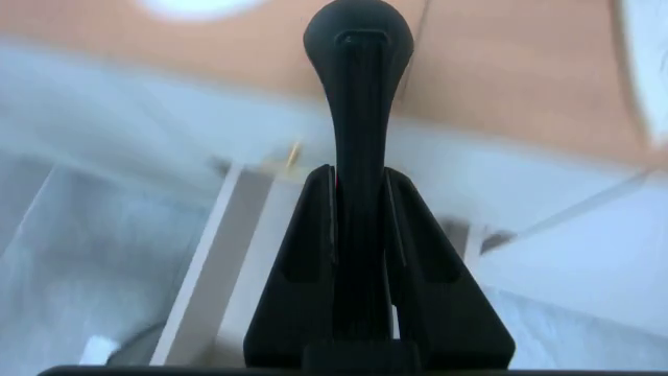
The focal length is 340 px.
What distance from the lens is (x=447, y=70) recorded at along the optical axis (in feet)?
0.679

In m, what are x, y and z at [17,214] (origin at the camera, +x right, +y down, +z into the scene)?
(-0.946, 0.087, 1.012)

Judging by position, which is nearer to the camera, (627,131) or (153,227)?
(627,131)

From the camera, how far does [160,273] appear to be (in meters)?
0.963

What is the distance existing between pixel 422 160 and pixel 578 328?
0.876 meters

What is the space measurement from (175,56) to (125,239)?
97.3 centimetres

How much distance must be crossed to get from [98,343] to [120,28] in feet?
3.300

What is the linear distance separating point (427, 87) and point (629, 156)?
0.368 ft

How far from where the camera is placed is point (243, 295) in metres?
0.565

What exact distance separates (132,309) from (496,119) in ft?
3.476

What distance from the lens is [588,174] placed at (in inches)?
7.74

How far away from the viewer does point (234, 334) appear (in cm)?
54.6

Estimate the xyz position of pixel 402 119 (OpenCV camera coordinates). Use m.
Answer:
(0.040, -0.039, 0.201)

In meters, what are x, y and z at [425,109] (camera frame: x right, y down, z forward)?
(0.053, -0.045, 0.199)

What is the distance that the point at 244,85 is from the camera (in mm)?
210

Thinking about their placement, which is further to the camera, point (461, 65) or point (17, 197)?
point (17, 197)

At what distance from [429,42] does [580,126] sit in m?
0.100

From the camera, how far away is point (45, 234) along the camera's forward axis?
104.0 cm

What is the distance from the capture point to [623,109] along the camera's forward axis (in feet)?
0.625

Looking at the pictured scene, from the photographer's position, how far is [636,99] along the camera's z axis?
0.188 metres

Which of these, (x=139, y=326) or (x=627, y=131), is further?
(x=139, y=326)
